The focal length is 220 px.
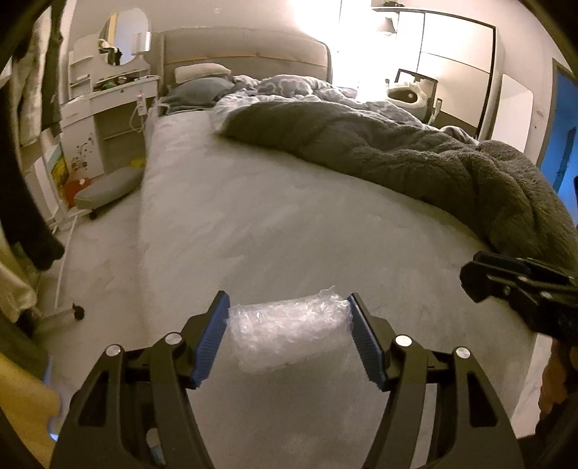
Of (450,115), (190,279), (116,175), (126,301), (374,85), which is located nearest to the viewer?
(190,279)

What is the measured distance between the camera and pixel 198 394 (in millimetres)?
109

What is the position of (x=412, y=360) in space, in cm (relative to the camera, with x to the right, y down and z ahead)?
(4.4, 4.3, 6.0)

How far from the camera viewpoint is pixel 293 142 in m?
0.39

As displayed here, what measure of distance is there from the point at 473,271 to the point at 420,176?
0.24 m

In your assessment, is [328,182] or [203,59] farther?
[203,59]

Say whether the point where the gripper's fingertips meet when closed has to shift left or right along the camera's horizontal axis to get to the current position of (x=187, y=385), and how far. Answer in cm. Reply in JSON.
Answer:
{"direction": "left", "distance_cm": 3.4}

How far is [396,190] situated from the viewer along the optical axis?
12.88 inches

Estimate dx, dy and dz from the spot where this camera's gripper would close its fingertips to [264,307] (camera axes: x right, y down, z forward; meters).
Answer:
(-0.011, 0.000, -0.023)

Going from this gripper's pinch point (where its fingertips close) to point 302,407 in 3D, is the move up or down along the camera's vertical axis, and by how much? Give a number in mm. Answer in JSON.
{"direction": "down", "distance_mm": 70}

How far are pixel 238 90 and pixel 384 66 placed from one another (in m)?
1.66

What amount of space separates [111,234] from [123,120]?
35.36 inches

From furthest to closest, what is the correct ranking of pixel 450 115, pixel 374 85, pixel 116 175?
pixel 374 85
pixel 450 115
pixel 116 175

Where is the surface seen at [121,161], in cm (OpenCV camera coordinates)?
(-122.9, -56.9, 123.1)

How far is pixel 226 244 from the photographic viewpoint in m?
0.21

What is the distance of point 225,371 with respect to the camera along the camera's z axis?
12.4 centimetres

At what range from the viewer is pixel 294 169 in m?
0.36

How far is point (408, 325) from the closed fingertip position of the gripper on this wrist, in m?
0.11

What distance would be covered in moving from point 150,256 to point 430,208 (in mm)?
397

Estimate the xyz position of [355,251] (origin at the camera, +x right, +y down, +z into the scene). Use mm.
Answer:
(70, 13, 220)

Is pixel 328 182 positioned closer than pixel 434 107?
Yes

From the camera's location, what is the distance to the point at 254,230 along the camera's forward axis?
0.23 metres

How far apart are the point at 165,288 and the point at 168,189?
0.617ft

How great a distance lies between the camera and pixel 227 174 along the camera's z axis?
1.088ft

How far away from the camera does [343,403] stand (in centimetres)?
10.9

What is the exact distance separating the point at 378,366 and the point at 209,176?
33.5cm

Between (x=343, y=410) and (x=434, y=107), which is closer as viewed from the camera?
(x=343, y=410)
